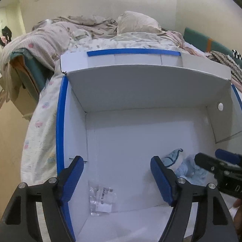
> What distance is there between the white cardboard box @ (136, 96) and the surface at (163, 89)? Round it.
2 inches
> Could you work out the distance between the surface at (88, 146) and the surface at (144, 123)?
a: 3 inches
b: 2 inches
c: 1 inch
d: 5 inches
d
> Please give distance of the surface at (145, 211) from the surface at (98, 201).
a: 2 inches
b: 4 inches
b
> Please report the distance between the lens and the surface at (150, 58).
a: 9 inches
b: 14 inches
b
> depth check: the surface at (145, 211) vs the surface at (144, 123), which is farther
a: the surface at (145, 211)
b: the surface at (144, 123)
b
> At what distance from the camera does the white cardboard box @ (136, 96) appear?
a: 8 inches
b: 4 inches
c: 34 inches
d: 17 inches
a
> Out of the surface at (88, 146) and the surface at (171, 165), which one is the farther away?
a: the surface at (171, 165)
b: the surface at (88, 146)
b
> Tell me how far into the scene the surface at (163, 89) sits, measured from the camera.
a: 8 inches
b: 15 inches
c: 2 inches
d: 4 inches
a
